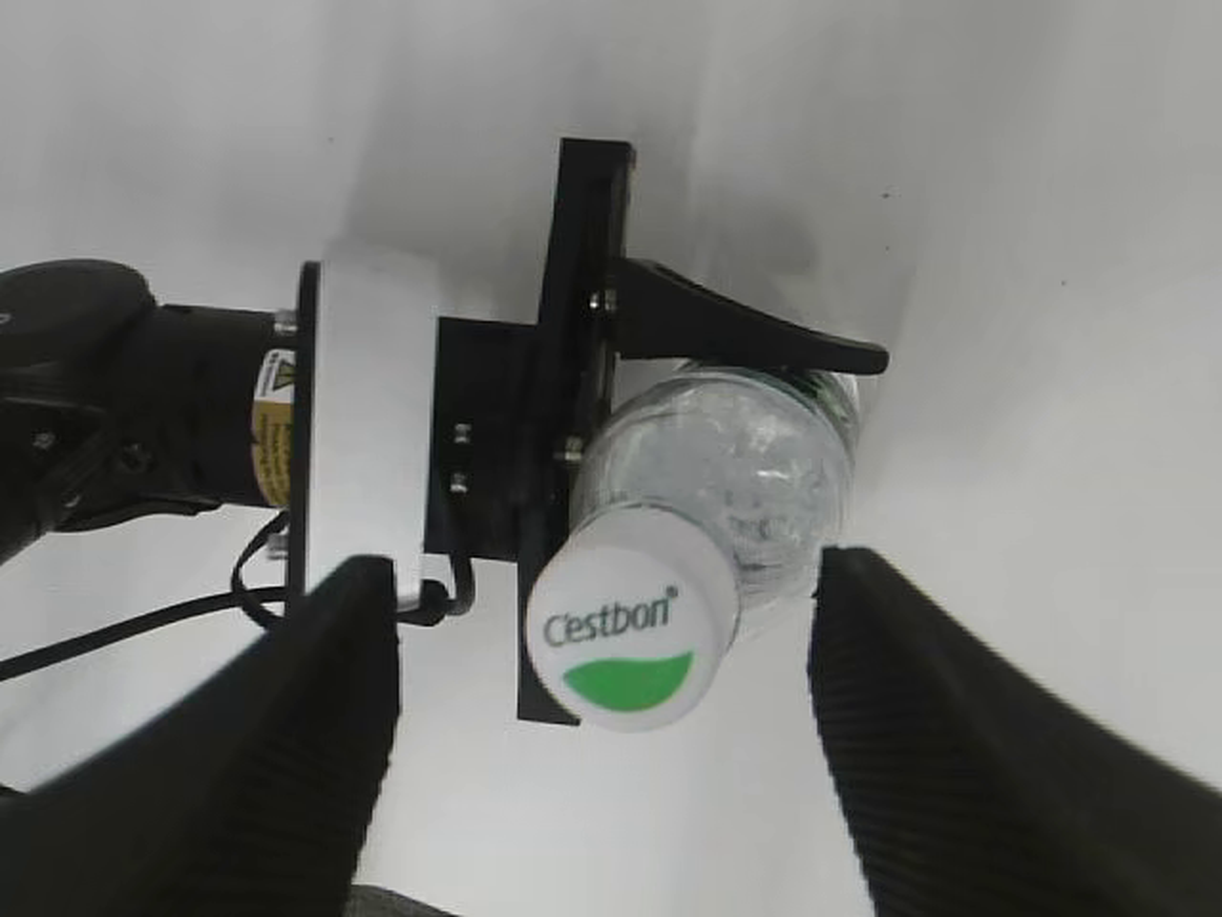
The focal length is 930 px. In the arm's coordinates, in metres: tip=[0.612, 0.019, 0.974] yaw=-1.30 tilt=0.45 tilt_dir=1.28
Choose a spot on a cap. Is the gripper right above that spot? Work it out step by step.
Cap: at (634, 606)
Spot straight below the gripper: (645, 578)
Error right in the picture ≈ -0.001 m
Error up in the picture ≈ -0.004 m
Picture right, in the arm's axes = (cos(yaw), sin(yaw)) = (cos(-1.30), sin(-1.30)) = (0.267, -0.964)
Picture up, in the arm's axes = (-sin(yaw), cos(yaw)) = (0.964, 0.267)
Move = error right × picture right + error up × picture up = -0.001 × (0.267, -0.964) + (-0.004) × (0.964, 0.267) = (-0.004, 0.000) m
Target = tip + move = (0.612, 0.019) + (-0.004, 0.000) = (0.608, 0.019) m
Length of the move = √((-0.004)² + 0.000²) = 0.004 m
Lined up (within 0.02 m)? 0.004 < 0.02, so yes
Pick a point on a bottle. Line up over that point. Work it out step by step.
Bottle: at (711, 495)
Spot straight below the gripper: (645, 578)
Error right in the picture ≈ -0.004 m
Error up in the picture ≈ -0.002 m
Picture right, in the arm's axes = (cos(yaw), sin(yaw)) = (cos(-1.30), sin(-1.30)) = (0.267, -0.964)
Picture up, in the arm's axes = (-sin(yaw), cos(yaw)) = (0.964, 0.267)
Move = error right × picture right + error up × picture up = -0.004 × (0.267, -0.964) + (-0.002) × (0.964, 0.267) = (-0.003, 0.003) m
Target = tip + move = (0.612, 0.019) + (-0.003, 0.003) = (0.609, 0.022) m
Length of the move = √((-0.003)² + 0.003²) = 0.004 m
Lined up before moving (within 0.02 m)? 0.004 < 0.02, so yes
